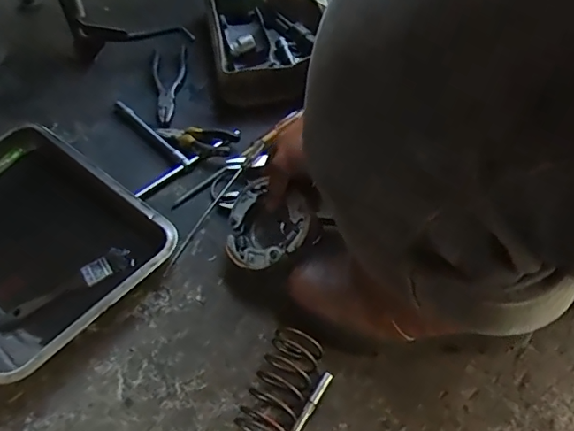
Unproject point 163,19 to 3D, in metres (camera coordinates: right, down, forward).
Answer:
(-0.284, -0.448, 1.147)

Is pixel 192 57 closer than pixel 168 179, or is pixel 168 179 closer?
pixel 168 179

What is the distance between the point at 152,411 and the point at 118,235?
32.7 cm

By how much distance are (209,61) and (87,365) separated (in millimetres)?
542

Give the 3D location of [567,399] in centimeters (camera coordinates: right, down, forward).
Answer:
(30.1, 19.8, 54.0)

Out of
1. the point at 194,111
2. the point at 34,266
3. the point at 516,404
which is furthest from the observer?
the point at 194,111

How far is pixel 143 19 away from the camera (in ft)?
3.534

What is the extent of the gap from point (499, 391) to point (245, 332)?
0.950ft

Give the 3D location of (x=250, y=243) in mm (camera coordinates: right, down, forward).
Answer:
(-45, 35, 621)

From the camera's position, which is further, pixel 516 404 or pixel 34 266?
pixel 34 266

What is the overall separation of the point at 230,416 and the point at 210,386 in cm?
4.1

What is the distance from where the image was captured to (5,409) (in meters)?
0.547

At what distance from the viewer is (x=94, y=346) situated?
0.597 m

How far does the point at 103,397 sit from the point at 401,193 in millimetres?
500

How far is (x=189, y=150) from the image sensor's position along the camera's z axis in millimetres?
760

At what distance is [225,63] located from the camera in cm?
83.5

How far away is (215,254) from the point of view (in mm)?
664

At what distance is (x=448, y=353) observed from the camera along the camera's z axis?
1.884ft

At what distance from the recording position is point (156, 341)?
0.594 m

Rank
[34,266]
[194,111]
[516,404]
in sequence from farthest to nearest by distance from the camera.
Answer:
1. [194,111]
2. [34,266]
3. [516,404]

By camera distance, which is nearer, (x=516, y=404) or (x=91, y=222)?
(x=516, y=404)

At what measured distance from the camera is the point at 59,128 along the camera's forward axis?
0.823m

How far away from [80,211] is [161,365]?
27.4cm
